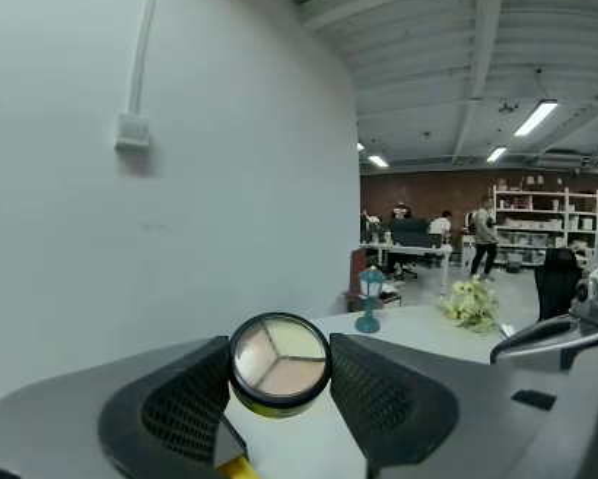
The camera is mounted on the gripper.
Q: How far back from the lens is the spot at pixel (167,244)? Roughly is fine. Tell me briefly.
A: Looks like 0.6 meters.
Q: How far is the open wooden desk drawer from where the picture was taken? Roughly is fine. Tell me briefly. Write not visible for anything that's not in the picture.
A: not visible
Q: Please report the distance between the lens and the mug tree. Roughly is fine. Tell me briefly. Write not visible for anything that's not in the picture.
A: not visible
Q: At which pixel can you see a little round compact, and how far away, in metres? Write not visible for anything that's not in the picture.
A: (279,361), 0.1 meters
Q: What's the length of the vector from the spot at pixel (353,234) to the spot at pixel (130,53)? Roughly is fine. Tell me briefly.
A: I get 1.9 meters.
